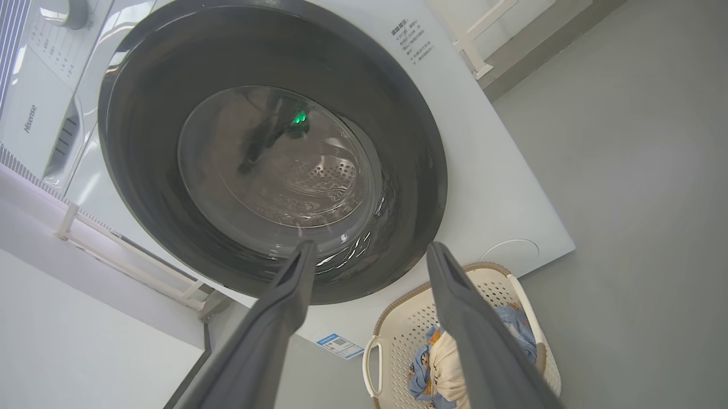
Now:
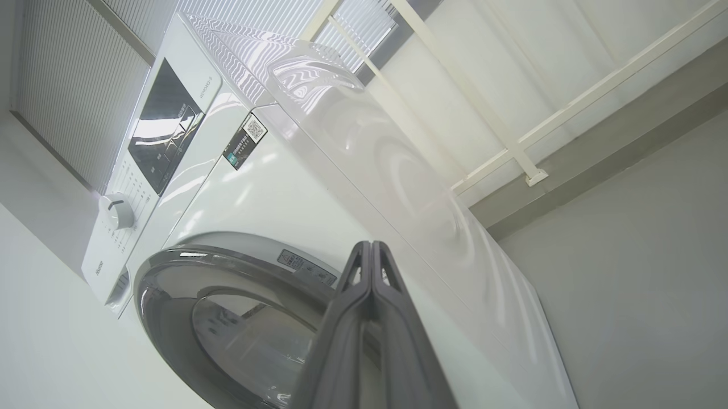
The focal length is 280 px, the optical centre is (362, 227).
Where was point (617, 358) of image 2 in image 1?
[565, 184]
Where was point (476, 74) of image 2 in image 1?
out of view
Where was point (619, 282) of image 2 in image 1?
[559, 135]
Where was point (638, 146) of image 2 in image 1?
[568, 33]
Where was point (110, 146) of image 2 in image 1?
out of view
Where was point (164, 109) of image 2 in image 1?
out of view
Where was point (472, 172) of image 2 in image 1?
hidden
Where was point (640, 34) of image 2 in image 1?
out of view
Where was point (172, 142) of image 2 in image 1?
out of view
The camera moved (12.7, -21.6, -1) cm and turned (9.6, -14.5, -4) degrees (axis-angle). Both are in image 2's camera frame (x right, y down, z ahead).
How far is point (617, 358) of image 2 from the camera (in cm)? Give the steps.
Same point in image 1: (565, 184)
Lens distortion: too large to triangulate
Depth ~ 51.2 cm
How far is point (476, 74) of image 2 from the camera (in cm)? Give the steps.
Same point in image 1: out of view, so can't triangulate
Depth ~ 101.8 cm
